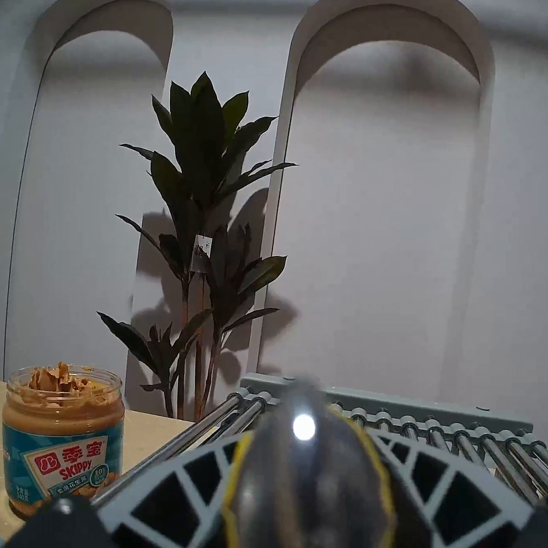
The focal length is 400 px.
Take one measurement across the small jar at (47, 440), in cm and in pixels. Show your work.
True size ≈ 7.1 cm
Endpoints: (3, 442), (122, 438)
Apparent size = √((122 - 3)² + (442 - 438)²) = 119 px
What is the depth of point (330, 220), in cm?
167.9
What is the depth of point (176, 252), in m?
1.44
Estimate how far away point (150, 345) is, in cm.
130.9
